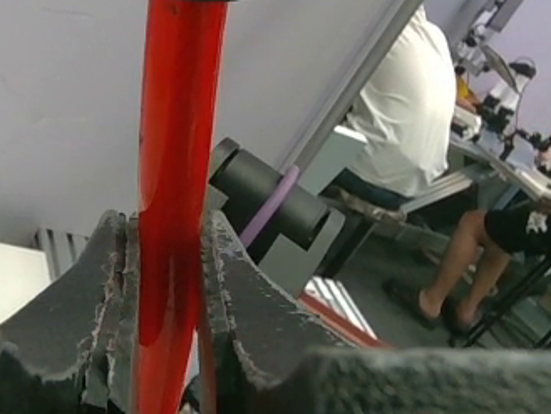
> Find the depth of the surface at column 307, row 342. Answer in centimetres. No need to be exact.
Approximately 8 cm.
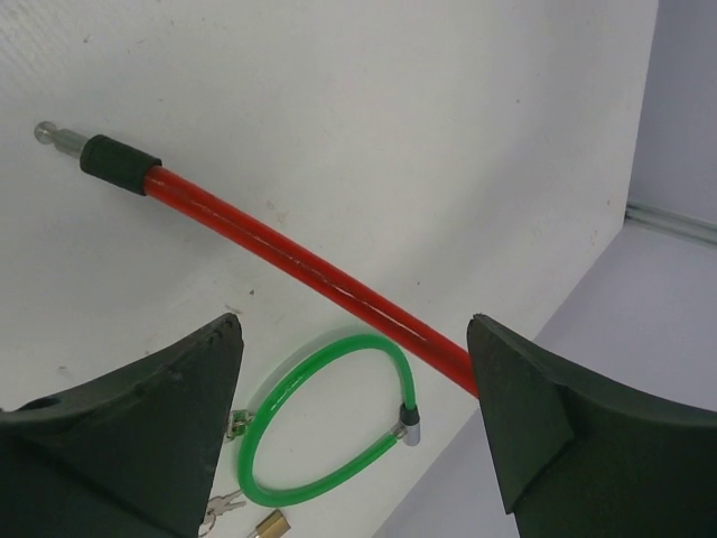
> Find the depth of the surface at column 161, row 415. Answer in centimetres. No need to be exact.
Approximately 9 cm.
